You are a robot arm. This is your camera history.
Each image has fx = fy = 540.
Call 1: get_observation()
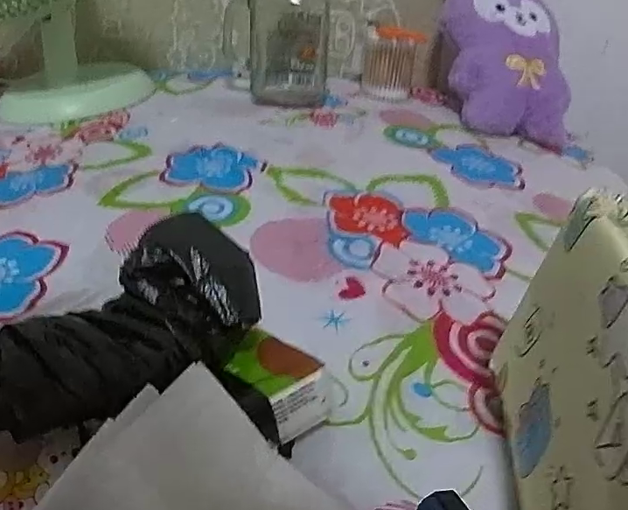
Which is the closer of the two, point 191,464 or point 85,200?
point 191,464
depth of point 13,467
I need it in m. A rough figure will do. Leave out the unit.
0.14
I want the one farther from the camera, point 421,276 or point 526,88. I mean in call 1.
point 526,88
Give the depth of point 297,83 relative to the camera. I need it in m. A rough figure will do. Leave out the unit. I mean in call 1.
0.50
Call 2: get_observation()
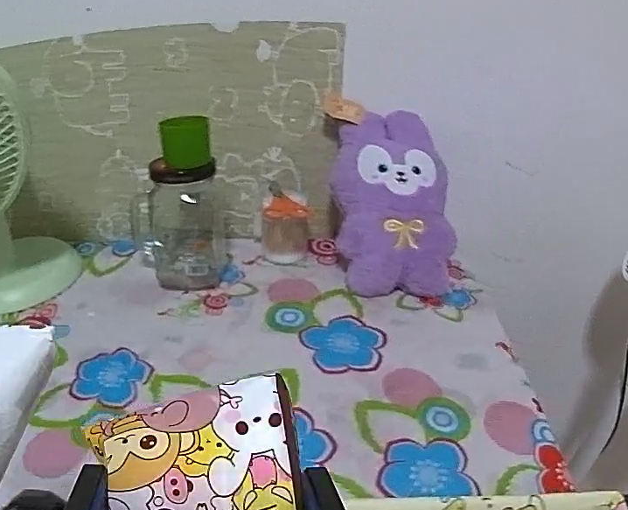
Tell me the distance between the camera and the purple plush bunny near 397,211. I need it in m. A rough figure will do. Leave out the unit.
0.58
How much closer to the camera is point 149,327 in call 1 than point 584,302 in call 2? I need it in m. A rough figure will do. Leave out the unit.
0.64
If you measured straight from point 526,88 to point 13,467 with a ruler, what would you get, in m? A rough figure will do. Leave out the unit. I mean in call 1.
0.53
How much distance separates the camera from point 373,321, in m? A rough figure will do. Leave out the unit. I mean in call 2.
0.55
